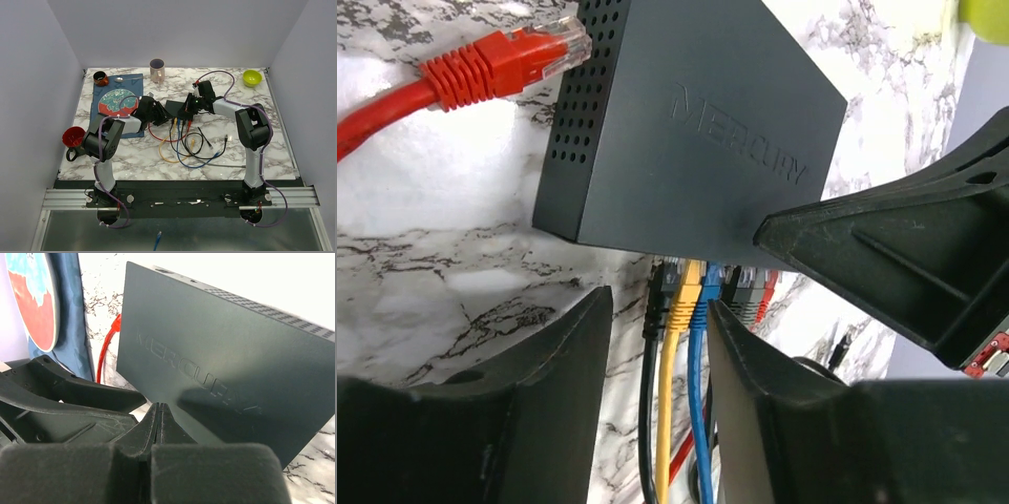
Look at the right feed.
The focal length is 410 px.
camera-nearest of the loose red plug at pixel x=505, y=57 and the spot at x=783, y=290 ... the loose red plug at pixel x=505, y=57
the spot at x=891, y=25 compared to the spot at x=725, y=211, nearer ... the spot at x=725, y=211
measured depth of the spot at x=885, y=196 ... 15.8 cm
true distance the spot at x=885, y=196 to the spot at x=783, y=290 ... 13.6 cm
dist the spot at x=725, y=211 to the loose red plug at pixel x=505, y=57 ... 9.5 cm
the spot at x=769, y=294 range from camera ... 23.6 cm
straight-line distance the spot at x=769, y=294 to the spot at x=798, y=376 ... 16.1 cm
